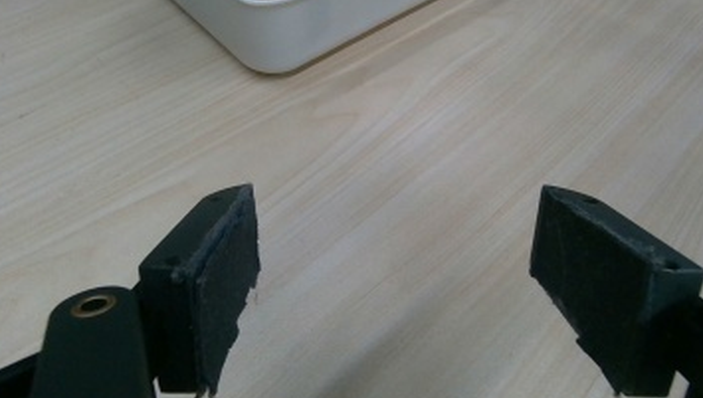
How far from the camera would you say the spot at (248, 127) is? (in m) Round it. Number only.
0.21
camera to the spot at (242, 165) distance pls
(in m) Round it. Number only.
0.20
Is the spot at (222, 246) more in the foreground than the spot at (278, 175)? (yes/no)
yes
Give the depth of the spot at (252, 96) relative to the camera. (in m) Round it. Number only.
0.23
Less than 0.4 m from the camera: is that where the spot at (26, 92) is? (yes/no)
yes
How far is the spot at (26, 92) away from the spot at (248, 127)? (in m) Round it. Number only.
0.12
I'd like the distance from the camera to the spot at (113, 109). (in m) Round it. Number only.
0.22
